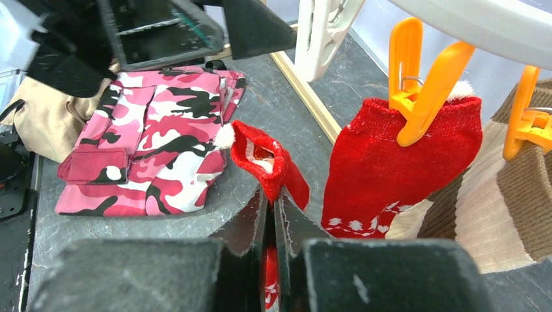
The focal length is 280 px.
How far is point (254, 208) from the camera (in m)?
0.106
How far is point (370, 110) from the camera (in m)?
0.136
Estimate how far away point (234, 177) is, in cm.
48.3
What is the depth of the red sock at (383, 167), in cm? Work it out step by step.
True size ≈ 7.8 cm
Opposite edges: (329, 169), (467, 166)
Size in the image = √((467 − 329)² + (169 − 166)²) = 138 px
Depth = focal length × true size ÷ size in the image = 280 × 7.8 ÷ 138 = 15.8 cm
